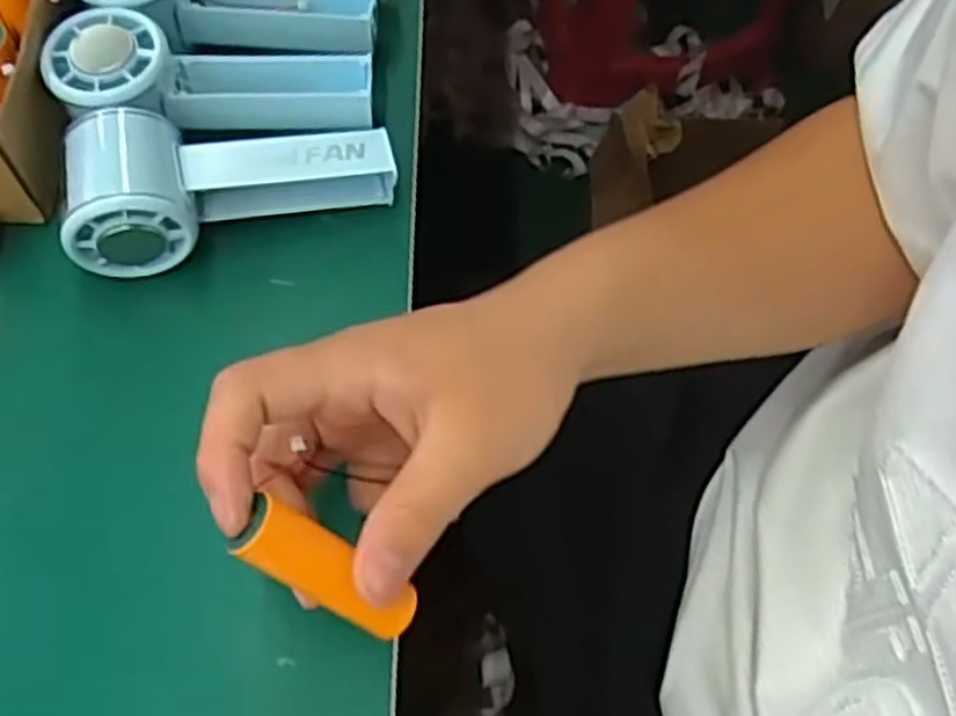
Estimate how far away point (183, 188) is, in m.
0.399
